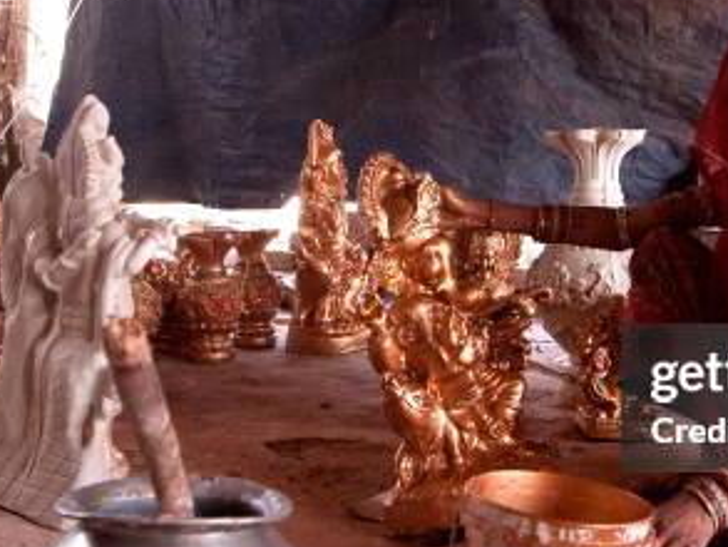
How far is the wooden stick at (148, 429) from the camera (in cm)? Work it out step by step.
Edges: (118, 318), (179, 519)
Actual span ≈ 35.9 cm
Span in pixels = √((179 − 118)² + (519 − 318)²) = 210 px
Focal length ≈ 980 px
Depth = focal length × actual span / span in pixels = 980 × 35.9 / 210 = 167.5 cm
